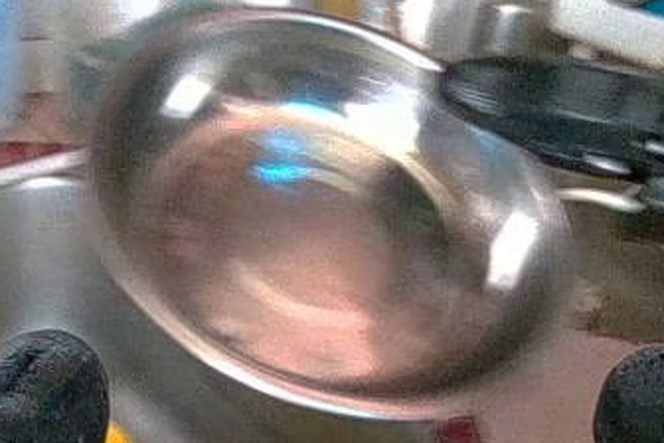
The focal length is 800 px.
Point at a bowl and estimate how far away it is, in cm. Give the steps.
Pixel: (350, 248)
Edge pixels: (148, 44), (482, 379)
Size in pixels = sqrt((482 - 148)^2 + (379 - 44)^2) = 473 px
Physical size ≈ 14.2 cm
Depth = focal length * physical size / size in pixels = 800 * 14.2 / 473 = 24.0 cm
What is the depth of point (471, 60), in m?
0.26
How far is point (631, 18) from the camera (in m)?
0.70
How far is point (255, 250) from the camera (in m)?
0.24
